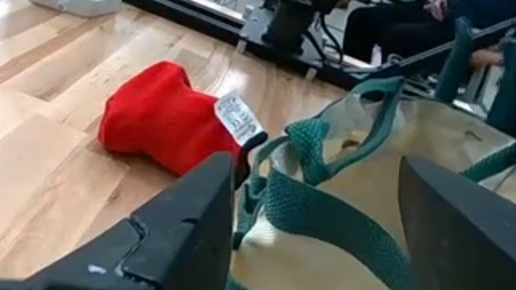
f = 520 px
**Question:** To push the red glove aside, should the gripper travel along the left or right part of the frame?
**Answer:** left

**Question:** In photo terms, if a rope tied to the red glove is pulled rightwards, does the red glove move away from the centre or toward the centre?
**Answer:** toward the centre

